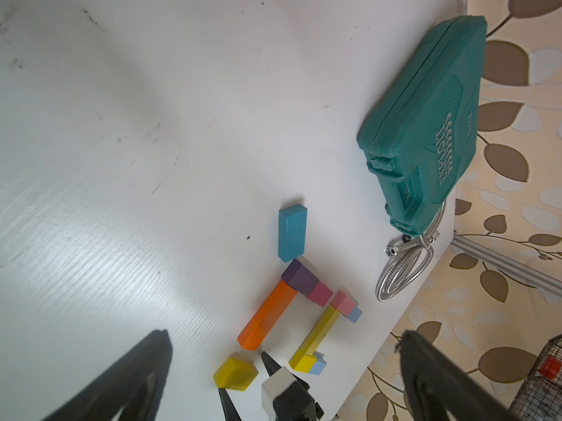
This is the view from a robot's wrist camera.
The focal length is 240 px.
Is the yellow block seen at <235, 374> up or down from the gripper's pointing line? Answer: To aim directly at the yellow block seen at <235, 374>, the end effector must shift, in its own frame, down.
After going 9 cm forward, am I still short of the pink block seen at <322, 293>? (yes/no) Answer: yes
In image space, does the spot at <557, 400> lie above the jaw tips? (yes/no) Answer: No.
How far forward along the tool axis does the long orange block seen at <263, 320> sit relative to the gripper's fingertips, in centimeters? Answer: Roughly 13.9 cm ahead of the tips.
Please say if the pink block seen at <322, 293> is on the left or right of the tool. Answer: Right, that's it.
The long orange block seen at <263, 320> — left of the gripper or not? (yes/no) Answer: yes
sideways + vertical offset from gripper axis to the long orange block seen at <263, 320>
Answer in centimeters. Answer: Move the gripper 2.7 cm left and 15.8 cm down.
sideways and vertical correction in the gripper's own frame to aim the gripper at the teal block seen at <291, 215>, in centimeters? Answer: In the gripper's own frame, pointing the fingers straight at the teal block seen at <291, 215> calls for a shift of 0.7 cm right and 3.0 cm down.
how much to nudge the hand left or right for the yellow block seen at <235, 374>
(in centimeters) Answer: Maybe 6.2 cm left.
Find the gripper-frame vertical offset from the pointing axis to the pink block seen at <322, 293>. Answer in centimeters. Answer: The TCP, moving up or down in the tool frame to center on the pink block seen at <322, 293>, needs to go 17.5 cm down.
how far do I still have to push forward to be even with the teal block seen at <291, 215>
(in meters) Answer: 0.157 m forward.
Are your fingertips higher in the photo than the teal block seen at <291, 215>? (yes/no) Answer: No.
